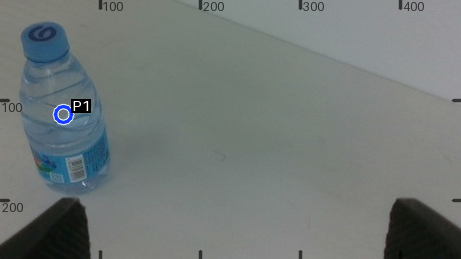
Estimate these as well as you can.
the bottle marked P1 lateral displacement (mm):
left by 123
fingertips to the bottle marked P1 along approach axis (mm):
266
